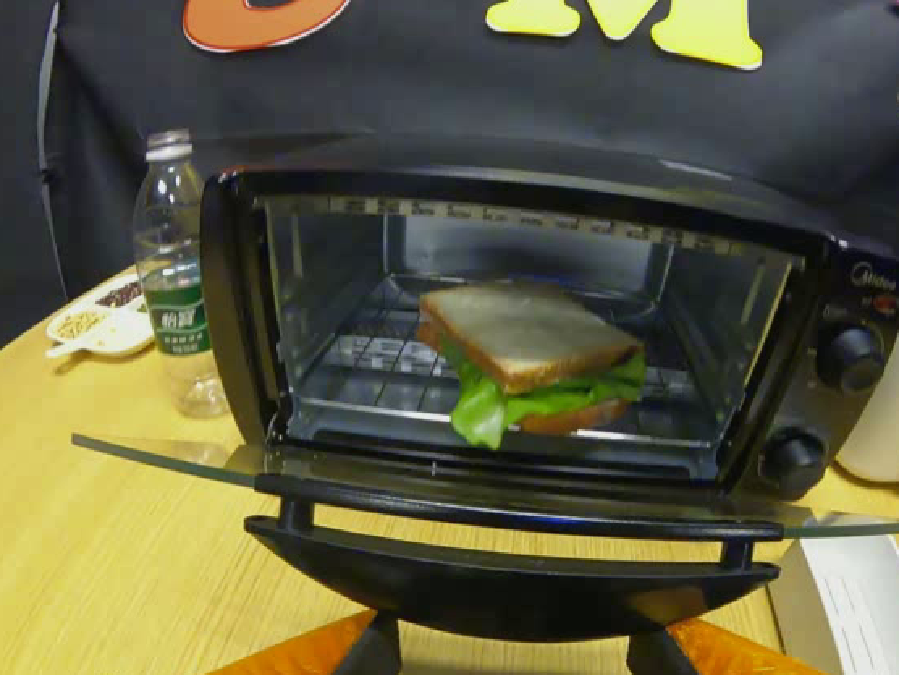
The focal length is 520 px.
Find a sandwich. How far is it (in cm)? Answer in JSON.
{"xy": [552, 366], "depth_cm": 24.4}
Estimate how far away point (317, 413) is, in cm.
27.0
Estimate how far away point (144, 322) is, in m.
0.37
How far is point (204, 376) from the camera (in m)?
0.29
